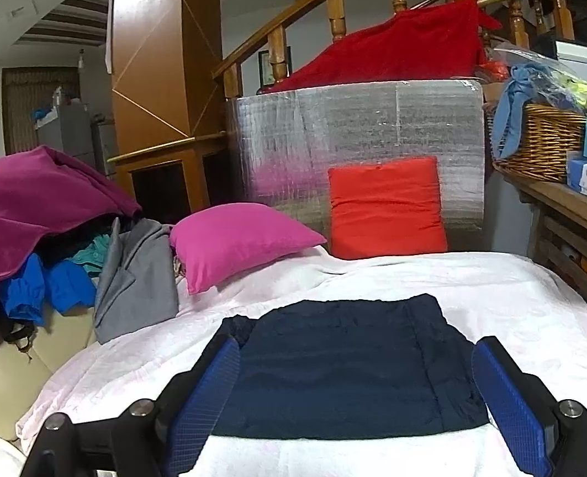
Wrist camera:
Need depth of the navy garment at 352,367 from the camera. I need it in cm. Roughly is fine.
about 49 centimetres

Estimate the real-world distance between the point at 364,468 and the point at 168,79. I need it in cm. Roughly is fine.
about 131 centimetres

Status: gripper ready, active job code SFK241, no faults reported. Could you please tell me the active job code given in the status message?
The active job code is SFK241.

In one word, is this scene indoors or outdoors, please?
Indoors

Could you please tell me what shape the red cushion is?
Roughly square

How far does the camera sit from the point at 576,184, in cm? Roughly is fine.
about 62 centimetres

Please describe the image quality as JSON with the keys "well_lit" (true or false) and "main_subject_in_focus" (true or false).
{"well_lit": true, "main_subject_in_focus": true}

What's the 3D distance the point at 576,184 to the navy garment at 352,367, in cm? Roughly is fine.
about 71 centimetres

